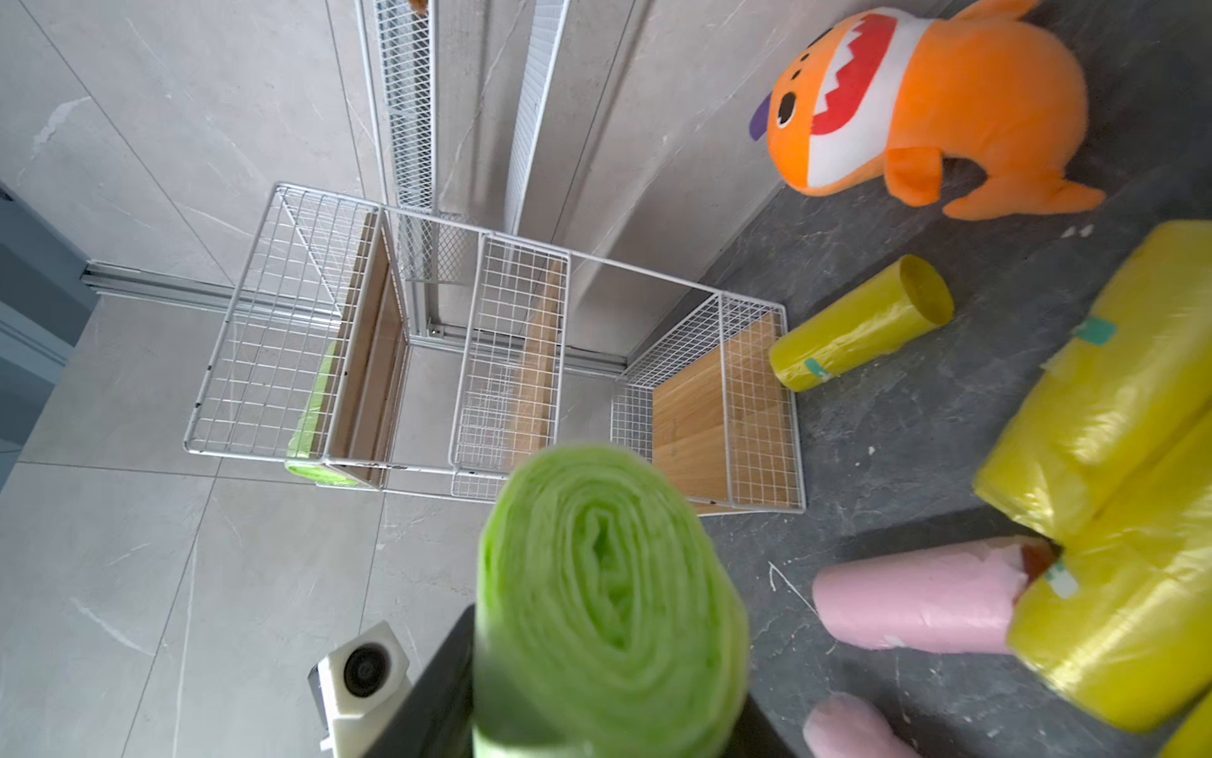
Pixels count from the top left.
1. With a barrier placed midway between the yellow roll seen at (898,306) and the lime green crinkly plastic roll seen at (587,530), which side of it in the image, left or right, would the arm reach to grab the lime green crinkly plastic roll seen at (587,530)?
left
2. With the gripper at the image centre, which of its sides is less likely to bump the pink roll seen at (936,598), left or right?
left
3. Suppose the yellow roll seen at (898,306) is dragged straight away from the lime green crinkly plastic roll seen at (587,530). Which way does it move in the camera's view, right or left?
right
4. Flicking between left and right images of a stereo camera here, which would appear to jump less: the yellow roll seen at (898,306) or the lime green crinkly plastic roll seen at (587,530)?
the yellow roll
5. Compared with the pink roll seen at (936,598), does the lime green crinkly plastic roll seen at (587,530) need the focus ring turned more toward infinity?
no
